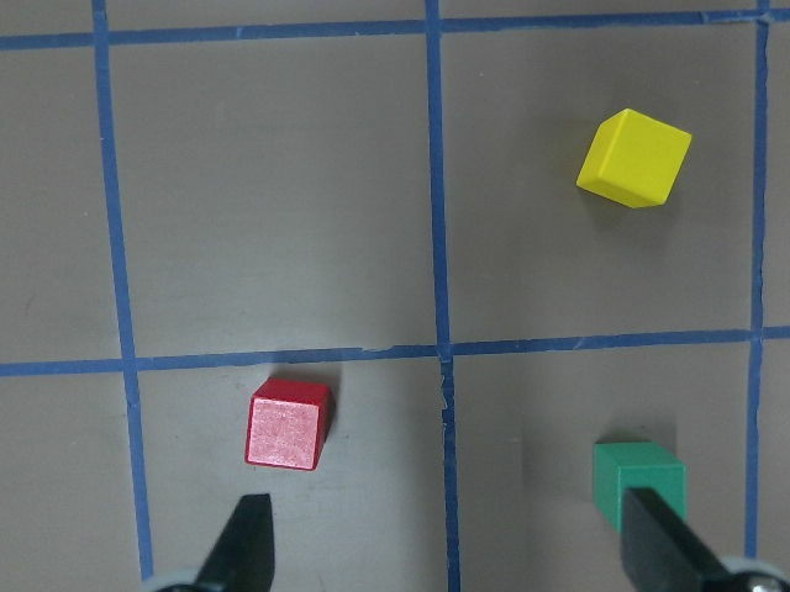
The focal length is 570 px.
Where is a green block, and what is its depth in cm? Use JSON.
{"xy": [626, 465], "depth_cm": 39.9}
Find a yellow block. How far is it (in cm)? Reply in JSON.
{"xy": [637, 153], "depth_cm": 37.7}
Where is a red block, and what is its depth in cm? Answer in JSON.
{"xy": [289, 412], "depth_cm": 38.6}
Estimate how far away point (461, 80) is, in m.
0.417
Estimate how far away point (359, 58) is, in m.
0.414
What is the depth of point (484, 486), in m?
0.446
